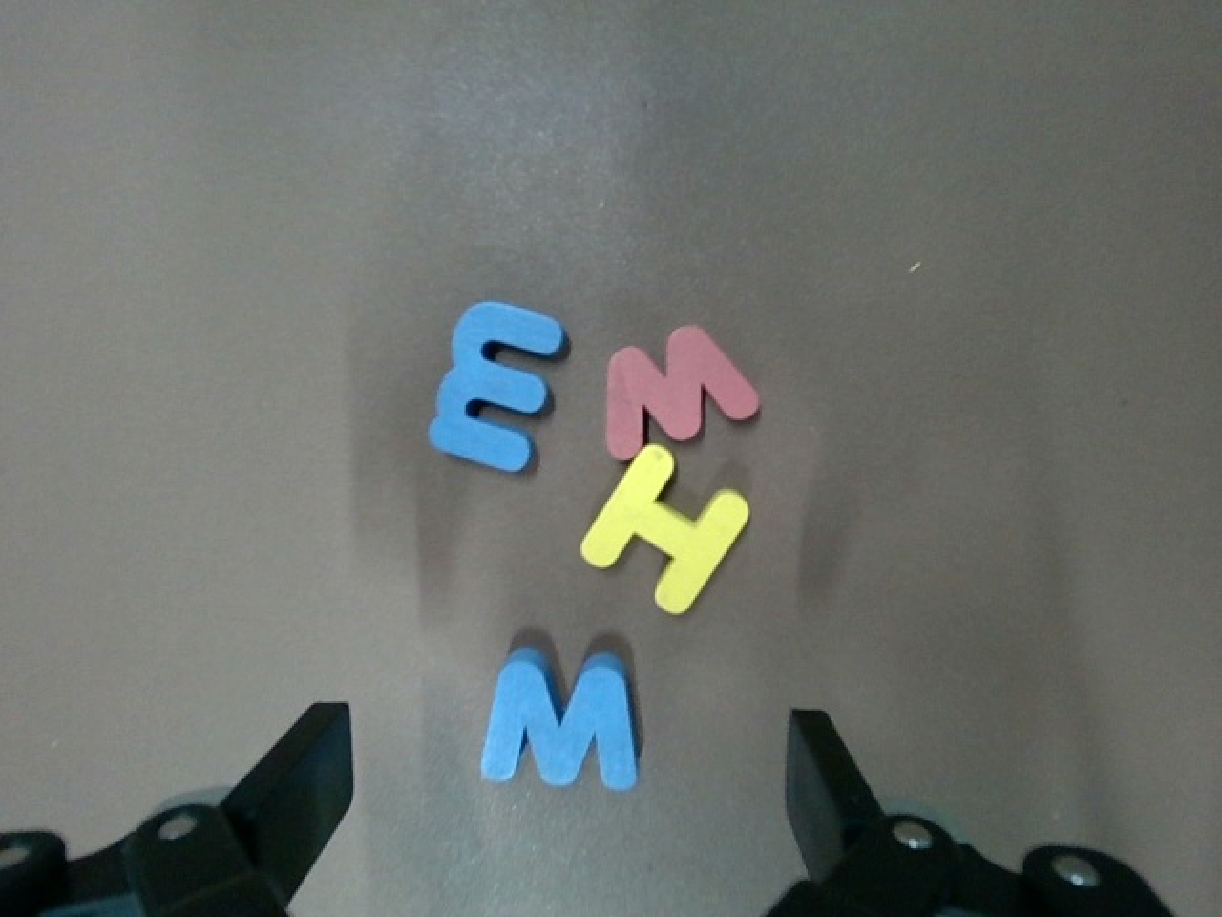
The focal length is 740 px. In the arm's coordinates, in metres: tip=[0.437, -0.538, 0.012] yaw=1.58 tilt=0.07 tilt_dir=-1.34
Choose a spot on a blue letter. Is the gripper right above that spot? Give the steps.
Blue letter: pixel (527, 715)
Going straight down, the gripper lands at: (577, 719)
Offset right in the picture: about -0.012 m
Offset up in the picture: about 0.001 m
Picture right, in the arm's axes = (cos(yaw), sin(yaw)) = (cos(1.58), sin(1.58)) = (-0.009, 1.000)
Picture up, in the arm's axes = (-sin(yaw), cos(yaw)) = (-1.000, -0.009)
Move = offset right * picture right + offset up * picture up = -0.012 * (-0.009, 1.000) + 0.001 * (-1.000, -0.009) = (-0.001, -0.012) m
New position = tip + move = (0.437, -0.538) + (-0.001, -0.012) = (0.436, -0.550) m
Length of the move = sqrt((-0.001)^2 + (-0.012)^2) = 0.012 m
Lined up (within 0.02 m)? 0.012 < 0.02, so yes
